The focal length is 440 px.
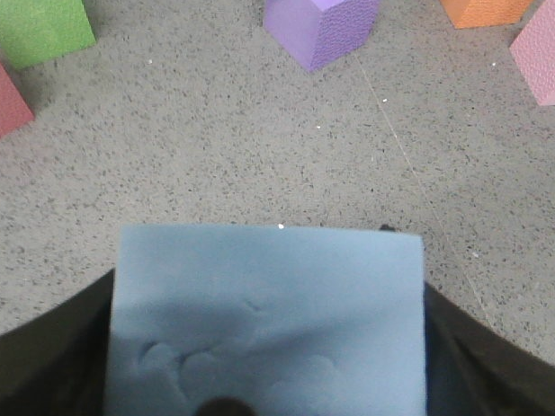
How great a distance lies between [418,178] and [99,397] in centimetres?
26.1

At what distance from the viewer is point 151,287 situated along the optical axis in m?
0.080

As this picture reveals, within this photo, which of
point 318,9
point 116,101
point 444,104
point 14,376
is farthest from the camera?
point 444,104

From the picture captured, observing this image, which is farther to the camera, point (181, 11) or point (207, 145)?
point (181, 11)

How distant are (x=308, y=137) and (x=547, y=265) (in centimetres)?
17.5

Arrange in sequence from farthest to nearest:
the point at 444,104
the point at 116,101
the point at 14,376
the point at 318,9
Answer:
the point at 444,104 > the point at 116,101 > the point at 318,9 > the point at 14,376

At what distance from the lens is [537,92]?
343 mm

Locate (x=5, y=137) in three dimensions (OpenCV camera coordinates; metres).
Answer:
(-0.175, -0.045, 0.284)

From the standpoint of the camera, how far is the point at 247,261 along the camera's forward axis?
3.17 inches

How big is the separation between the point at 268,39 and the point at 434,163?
160mm

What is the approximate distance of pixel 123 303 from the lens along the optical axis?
0.262 ft

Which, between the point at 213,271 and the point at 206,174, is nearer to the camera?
the point at 213,271

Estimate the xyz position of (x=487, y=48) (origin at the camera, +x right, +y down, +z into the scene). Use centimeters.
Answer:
(17.4, -13.3, 36.4)

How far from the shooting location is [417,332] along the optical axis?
0.084m

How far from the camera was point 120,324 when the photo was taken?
79mm

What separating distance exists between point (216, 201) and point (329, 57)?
0.482ft

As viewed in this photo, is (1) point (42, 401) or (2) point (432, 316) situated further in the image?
(2) point (432, 316)

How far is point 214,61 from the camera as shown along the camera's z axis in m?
0.329

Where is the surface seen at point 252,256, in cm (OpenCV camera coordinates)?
(-0.5, 0.9, 8.1)

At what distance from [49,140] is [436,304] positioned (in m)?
0.274

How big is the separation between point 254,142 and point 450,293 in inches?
6.22

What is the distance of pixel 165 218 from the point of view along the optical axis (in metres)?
0.273

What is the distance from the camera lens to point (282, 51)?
34.1 centimetres
